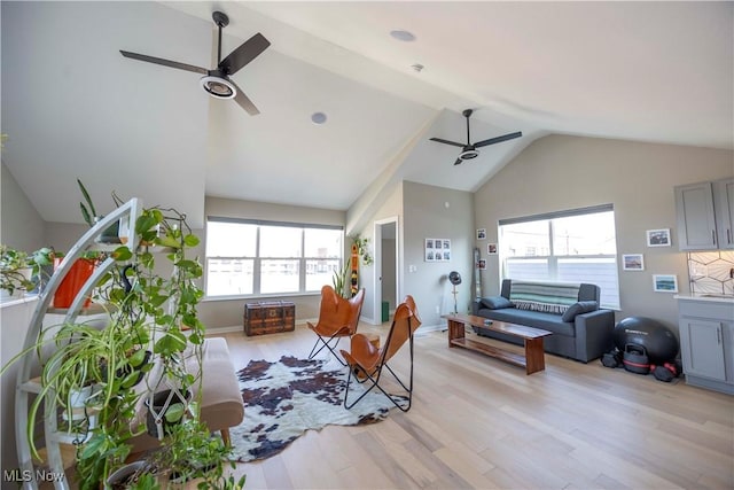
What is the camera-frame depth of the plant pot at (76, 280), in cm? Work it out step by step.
Opposite edges: (89, 259), (56, 309)
True size parallel to the image plane: about 25.1 cm
Size in the image = sqrt((89 - 56)^2 + (309 - 259)^2) = 60 px
Focal length: about 290 px
Distance from the camera = focal length * true size / size in the image = 290 * 25.1 / 60 = 121.3 cm
